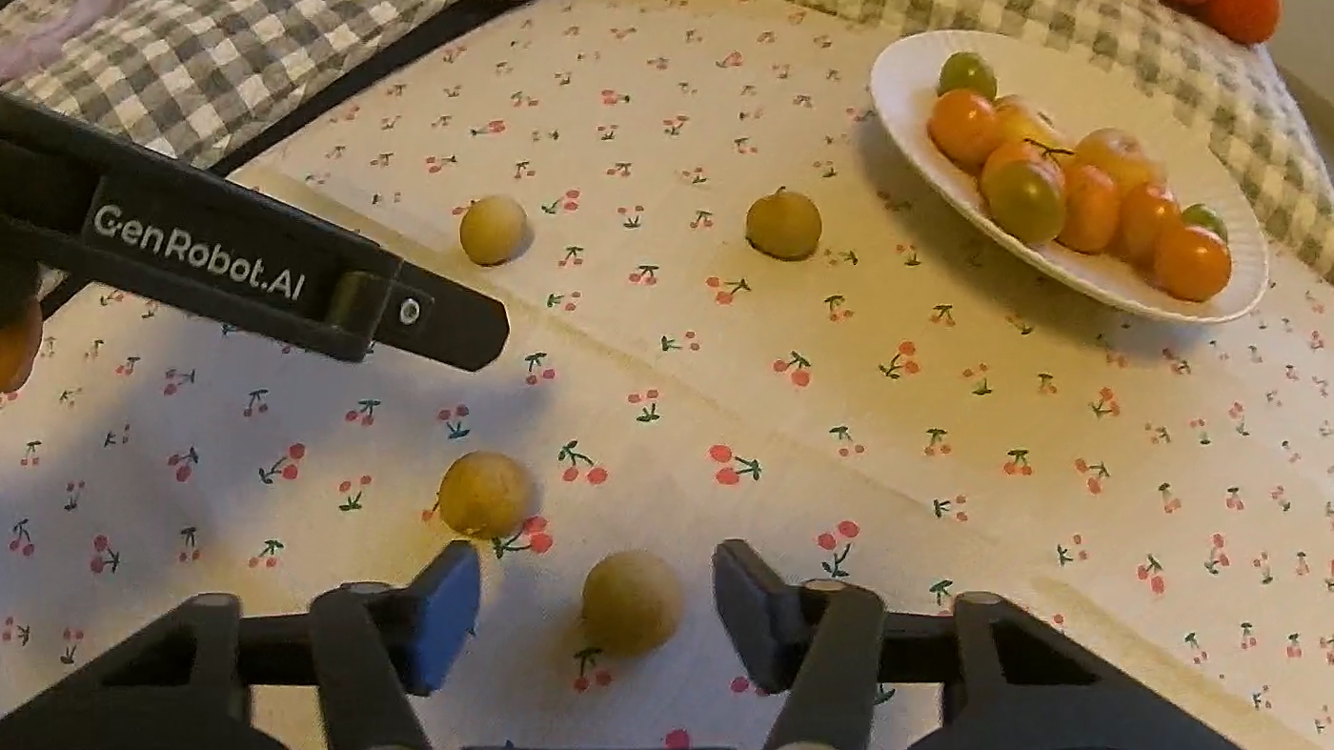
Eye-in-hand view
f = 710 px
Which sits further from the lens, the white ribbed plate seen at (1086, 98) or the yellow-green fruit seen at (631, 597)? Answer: The white ribbed plate.
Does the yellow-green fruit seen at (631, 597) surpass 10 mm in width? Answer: Yes.
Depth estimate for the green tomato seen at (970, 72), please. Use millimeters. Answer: About 274 mm.
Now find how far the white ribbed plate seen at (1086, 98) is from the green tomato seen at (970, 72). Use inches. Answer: About 3.7 in.
